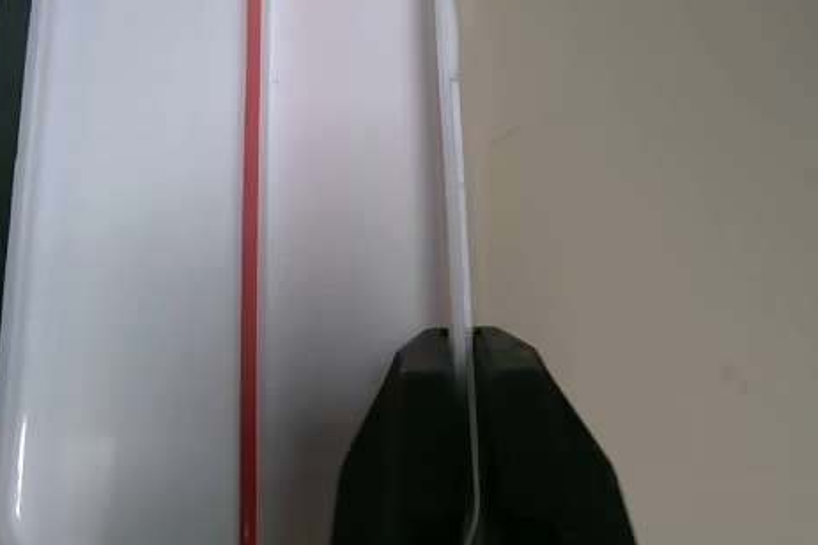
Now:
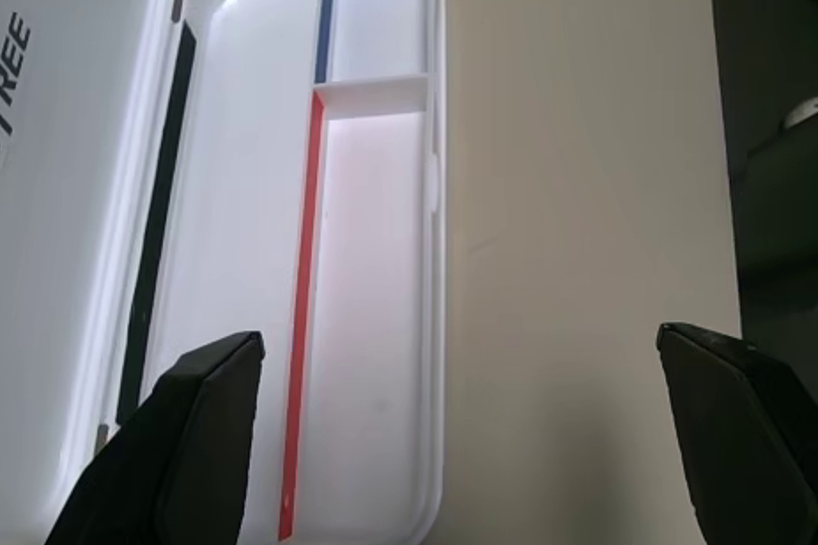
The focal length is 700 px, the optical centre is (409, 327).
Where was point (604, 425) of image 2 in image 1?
[714, 391]
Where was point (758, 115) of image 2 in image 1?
hidden
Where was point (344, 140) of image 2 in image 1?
out of view
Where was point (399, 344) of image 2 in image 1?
[404, 278]
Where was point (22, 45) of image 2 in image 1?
out of view
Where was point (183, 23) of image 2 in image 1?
out of view
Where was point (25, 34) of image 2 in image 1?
out of view
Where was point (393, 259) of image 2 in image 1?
[386, 149]
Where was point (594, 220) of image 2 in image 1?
[675, 89]
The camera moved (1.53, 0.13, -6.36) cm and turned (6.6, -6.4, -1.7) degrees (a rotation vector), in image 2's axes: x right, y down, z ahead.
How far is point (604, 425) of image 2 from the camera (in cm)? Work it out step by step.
In image 1: (714, 391)
Lens distortion: small
With the camera's turn undone = (714, 391) rotated by (-6.6, 6.4, 1.7) degrees = (816, 491)
Shift in x = 816 - 604 = 212 px
Pixels from centre = 816 - 409 = 407 px
Depth = (focal length * move right - pixels from centre * move ahead) / shift = (700 * 1.53 - 407 * (-6.36)) / 212 = (1071 - (-2588.52)) / 212 = 3659.52 / 212 = 17.3 cm
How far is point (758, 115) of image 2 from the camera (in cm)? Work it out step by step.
In image 1: hidden, so can't triangulate
Depth ~ 102.6 cm
